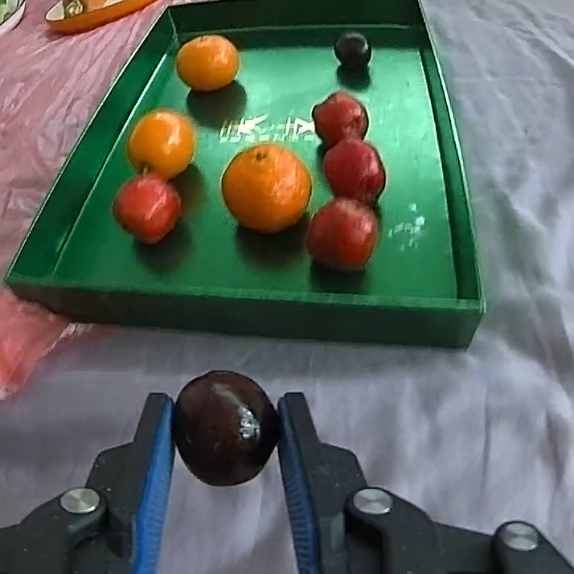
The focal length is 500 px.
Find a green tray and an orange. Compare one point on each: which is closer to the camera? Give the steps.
Green tray: pixel (169, 289), depth ~ 20.6 cm
Orange: pixel (268, 180), depth ~ 22.8 cm
Compare the depths: 20.6 < 22.8
Closer to the camera: green tray
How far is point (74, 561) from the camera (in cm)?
6.4
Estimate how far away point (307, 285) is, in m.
0.227
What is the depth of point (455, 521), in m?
0.144
